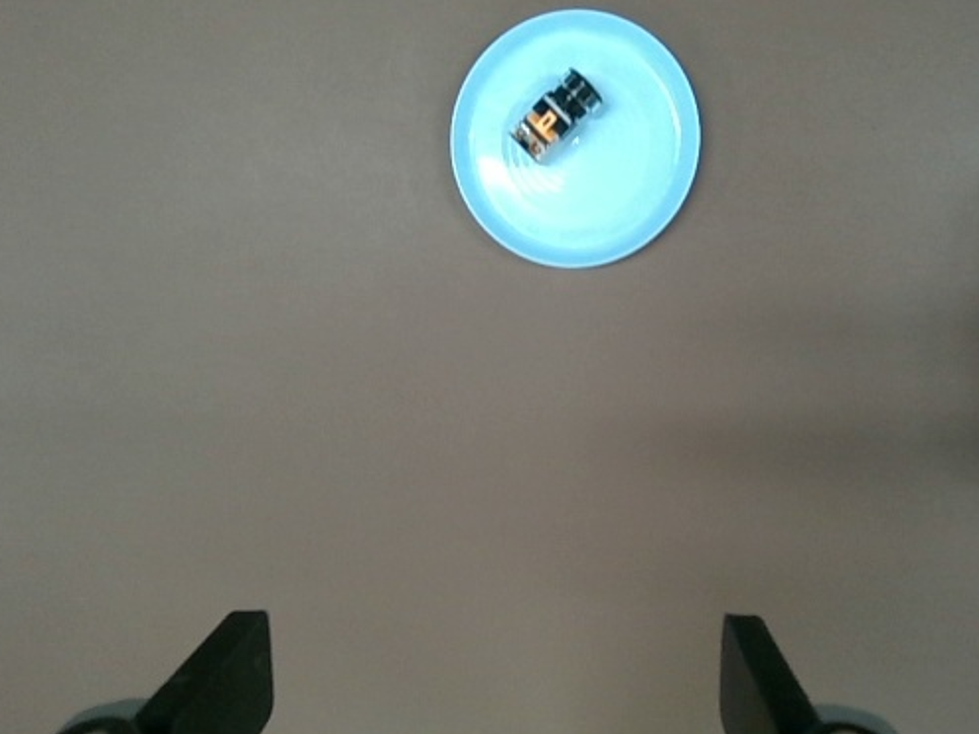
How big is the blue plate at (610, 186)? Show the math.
True size ≈ 18.6 cm
Opposite edges: (575, 10), (575, 267)
Size in the image = 267 − 10 = 257 px
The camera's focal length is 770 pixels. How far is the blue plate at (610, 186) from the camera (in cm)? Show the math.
Distance = focal length × true size / size in the image = 770 × 18.6 / 257 = 55.7 cm
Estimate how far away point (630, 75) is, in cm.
56.6
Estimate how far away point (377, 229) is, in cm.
61.3
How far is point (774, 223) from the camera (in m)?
0.581
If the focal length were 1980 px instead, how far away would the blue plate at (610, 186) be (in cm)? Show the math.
Distance = focal length × true size / size in the image = 1980 × 18.6 / 257 = 143.3 cm
